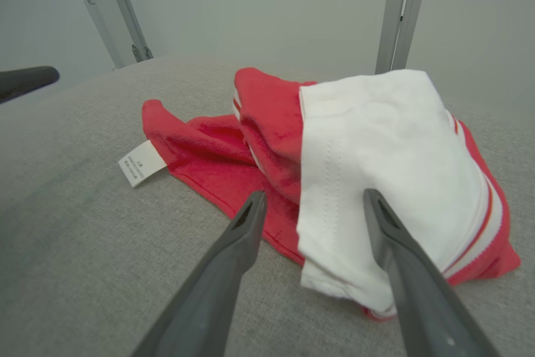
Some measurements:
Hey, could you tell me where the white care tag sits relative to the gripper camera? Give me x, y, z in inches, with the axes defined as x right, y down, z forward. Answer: (-5.1, -0.4, 7.7)
